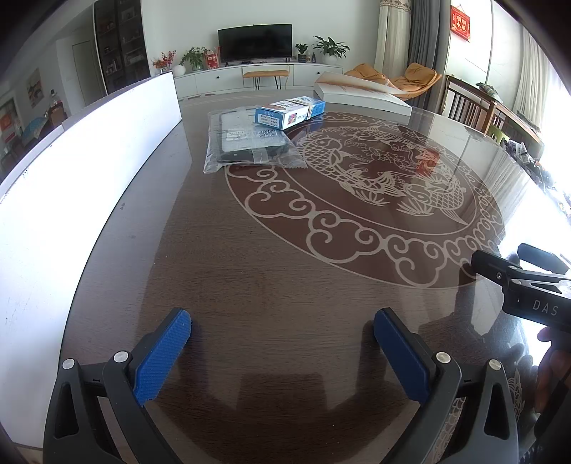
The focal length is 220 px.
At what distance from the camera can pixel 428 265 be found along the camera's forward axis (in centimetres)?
13.0

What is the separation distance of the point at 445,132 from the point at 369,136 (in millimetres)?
271

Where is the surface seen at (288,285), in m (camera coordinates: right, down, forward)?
(0.005, 0.022, 0.124)

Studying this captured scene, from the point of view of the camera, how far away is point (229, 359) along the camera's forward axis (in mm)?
98

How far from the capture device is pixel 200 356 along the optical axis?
0.098 m

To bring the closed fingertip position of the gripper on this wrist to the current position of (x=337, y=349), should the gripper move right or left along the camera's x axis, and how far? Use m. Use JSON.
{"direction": "right", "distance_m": 0.029}

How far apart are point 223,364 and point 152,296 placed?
0.208ft

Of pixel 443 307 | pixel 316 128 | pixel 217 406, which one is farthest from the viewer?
pixel 316 128

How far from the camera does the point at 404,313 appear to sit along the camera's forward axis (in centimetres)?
11.0

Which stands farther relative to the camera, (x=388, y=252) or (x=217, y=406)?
(x=388, y=252)

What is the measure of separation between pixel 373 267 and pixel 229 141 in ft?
0.620

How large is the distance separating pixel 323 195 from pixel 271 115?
12.8cm

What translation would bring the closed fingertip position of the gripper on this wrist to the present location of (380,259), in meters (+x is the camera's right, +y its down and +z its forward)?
(0.066, -0.026, 0.003)

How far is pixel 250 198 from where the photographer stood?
171 mm

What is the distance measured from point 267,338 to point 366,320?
54 millimetres

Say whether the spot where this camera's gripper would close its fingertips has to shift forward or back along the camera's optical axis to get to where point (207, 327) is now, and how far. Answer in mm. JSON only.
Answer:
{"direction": "back", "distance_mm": 22}

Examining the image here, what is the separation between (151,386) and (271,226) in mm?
122

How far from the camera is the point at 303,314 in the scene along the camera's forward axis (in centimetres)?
11.3

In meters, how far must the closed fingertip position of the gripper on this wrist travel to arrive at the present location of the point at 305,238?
0.046

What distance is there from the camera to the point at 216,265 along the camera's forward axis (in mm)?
133

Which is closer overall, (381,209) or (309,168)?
(381,209)

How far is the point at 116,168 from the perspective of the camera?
16.7 cm

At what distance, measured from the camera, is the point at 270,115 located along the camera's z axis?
0.730 ft

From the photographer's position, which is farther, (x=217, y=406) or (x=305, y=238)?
(x=305, y=238)

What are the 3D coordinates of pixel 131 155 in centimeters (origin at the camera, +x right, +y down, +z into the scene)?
(-16.8, -10.2, 19.1)

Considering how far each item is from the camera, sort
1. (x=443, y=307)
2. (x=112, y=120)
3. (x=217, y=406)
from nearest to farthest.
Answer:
1. (x=217, y=406)
2. (x=443, y=307)
3. (x=112, y=120)

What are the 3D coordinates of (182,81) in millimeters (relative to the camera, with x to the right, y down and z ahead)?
(-1195, -2013, 1928)
